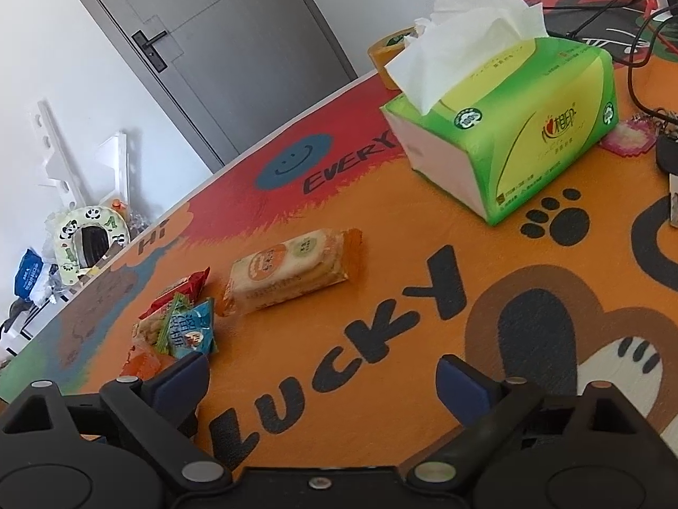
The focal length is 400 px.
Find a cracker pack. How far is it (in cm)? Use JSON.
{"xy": [290, 269], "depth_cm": 23.7}
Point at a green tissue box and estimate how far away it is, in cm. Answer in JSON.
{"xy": [515, 125], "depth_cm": 17.0}
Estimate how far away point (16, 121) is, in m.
1.379
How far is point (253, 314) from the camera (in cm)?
26.4
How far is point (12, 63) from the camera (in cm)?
123.9
